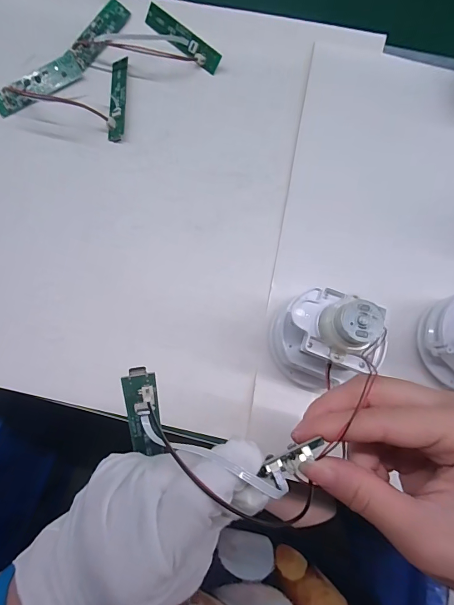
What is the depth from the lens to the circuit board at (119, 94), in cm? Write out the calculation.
Edge pixels: (120, 59), (115, 142)
Actual size parallel to the image plane: about 7.5 cm
Size in pixels = sqrt((120 - 115)^2 + (142 - 59)^2) = 83 px
Focal length: about 360 px
Distance = focal length * actual size / size in pixels = 360 * 7.5 / 83 = 32.5 cm
